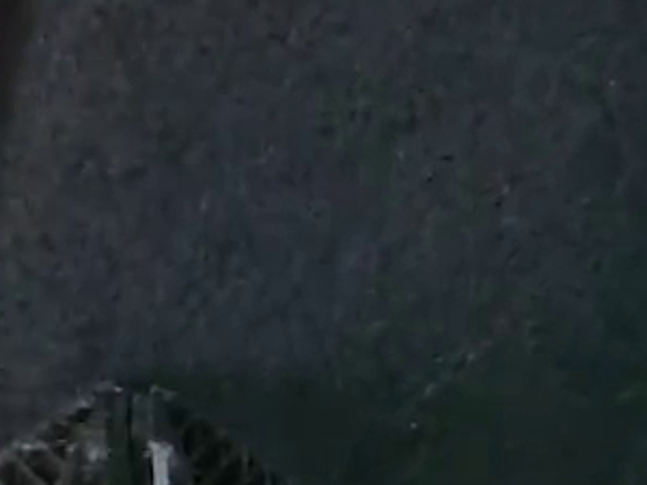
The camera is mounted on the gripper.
Can you tell how far the spot at pixel (193, 18) is from the camera?
11.6 cm
is the camera less than 20 cm away from the spot at pixel (303, 402)
yes
Is the spot at pixel (85, 14) less than 7 cm out from the lens?
no
